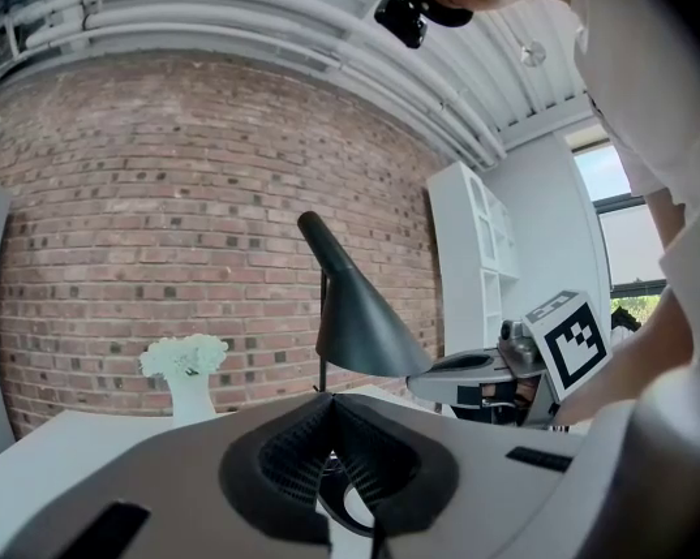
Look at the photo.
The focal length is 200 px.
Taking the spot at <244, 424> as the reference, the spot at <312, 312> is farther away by 68 cm.
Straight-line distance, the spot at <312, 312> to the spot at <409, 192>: 102 cm.
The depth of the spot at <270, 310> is 65 cm.
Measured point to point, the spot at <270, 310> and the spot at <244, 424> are 64 cm apart.
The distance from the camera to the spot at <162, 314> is 45 cm.
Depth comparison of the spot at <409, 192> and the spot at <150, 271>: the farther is the spot at <409, 192>.
